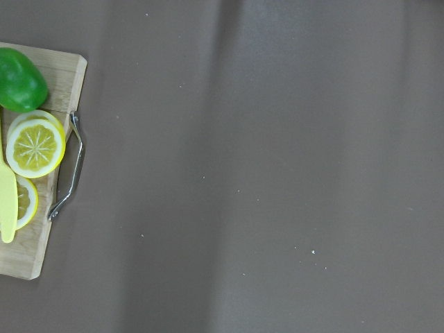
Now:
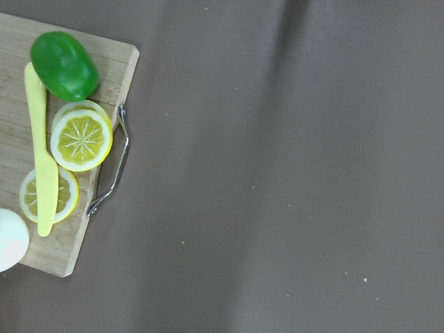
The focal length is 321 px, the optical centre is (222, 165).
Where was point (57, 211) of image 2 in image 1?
[19, 218]
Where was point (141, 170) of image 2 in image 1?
[98, 171]
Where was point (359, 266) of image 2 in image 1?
[307, 240]
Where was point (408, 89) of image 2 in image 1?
[338, 73]
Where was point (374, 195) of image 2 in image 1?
[315, 174]
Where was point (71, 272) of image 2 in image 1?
[38, 275]
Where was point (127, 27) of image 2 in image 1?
[73, 38]
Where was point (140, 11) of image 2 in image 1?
[84, 22]
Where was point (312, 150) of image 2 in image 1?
[255, 137]
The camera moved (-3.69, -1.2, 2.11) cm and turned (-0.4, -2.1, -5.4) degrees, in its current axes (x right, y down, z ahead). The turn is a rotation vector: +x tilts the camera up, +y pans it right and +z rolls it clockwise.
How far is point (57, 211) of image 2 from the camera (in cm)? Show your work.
In image 1: (19, 218)
Lens distortion: small
Without the rotation = (19, 218) rotated by (0.4, 2.1, 5.4) degrees = (31, 196)
Parallax in x = 31 - 57 = -26 px
Pixels from centre = 31 - 222 = -191 px
Depth = (focal length × move right - pixels from centre × move ahead) / parallax = (321 × (-3.69) - (-191) × 2.11) / (-26) = (-1184.49 - (-403.01)) / (-26) = -781.48 / (-26) = 30.1 cm
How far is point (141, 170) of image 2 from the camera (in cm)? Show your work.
In image 1: (98, 171)
Lens distortion: small
Without the rotation = (98, 171) rotated by (0.4, 2.1, 5.4) degrees = (111, 158)
Parallax in x = 111 - 141 = -30 px
Pixels from centre = 111 - 222 = -111 px
Depth = (focal length × move right - pixels from centre × move ahead) / parallax = (321 × (-3.69) - (-111) × 2.11) / (-30) = (-1184.49 - (-234.21)) / (-30) = -950.28 / (-30) = 31.7 cm
